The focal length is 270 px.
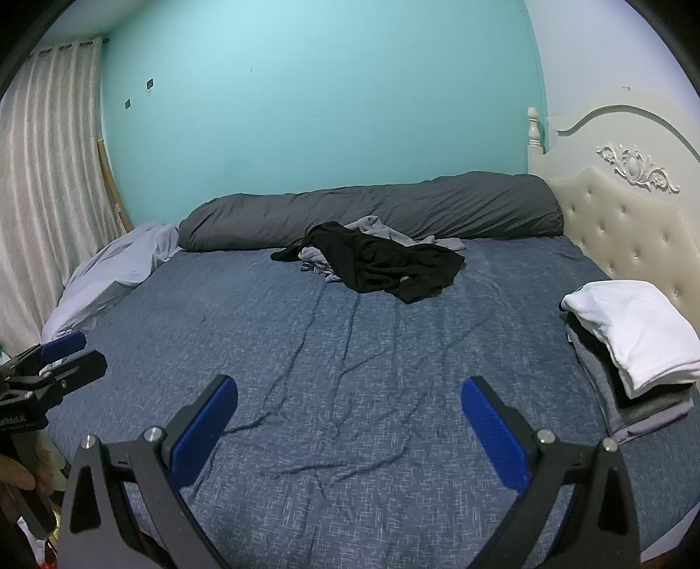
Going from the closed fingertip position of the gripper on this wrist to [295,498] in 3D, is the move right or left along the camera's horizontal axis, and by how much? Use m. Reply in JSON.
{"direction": "left", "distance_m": 0.083}

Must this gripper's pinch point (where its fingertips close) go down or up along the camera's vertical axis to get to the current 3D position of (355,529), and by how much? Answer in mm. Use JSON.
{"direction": "down", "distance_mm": 274}

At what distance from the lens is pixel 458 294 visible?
0.707 metres

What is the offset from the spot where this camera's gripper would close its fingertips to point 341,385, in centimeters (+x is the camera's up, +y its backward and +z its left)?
(-12.6, -38.6, 2.0)

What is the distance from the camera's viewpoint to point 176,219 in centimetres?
150.3

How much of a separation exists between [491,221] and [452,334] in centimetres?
56.3

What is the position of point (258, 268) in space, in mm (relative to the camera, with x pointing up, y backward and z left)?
(129, -982, 349)

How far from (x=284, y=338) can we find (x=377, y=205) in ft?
2.212

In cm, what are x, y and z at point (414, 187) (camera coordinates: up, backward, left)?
(48.7, -105.1, -27.2)

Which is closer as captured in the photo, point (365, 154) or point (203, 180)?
point (365, 154)

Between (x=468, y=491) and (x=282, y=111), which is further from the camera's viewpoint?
(x=282, y=111)

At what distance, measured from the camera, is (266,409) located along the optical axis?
18.97 inches

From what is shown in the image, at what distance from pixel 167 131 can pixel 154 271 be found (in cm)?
94.1

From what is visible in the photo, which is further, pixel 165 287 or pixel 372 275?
pixel 165 287

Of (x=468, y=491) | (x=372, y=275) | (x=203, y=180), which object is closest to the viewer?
(x=468, y=491)

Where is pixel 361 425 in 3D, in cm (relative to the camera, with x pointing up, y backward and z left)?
(-21.5, -43.8, -1.8)

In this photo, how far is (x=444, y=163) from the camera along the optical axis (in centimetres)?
112.1

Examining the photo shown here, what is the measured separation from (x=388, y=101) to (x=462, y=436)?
1.322 meters

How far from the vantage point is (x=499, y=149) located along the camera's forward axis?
3.313 ft

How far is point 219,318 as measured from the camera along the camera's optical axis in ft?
2.456

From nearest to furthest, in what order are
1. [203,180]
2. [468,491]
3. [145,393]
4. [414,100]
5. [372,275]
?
[468,491]
[145,393]
[372,275]
[414,100]
[203,180]

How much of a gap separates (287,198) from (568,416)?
4.205ft

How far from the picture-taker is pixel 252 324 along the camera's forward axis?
2.336 feet

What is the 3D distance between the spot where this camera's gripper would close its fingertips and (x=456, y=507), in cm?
32.8

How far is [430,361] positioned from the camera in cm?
53.2

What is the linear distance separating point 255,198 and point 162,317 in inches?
29.77

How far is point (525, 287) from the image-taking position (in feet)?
2.176
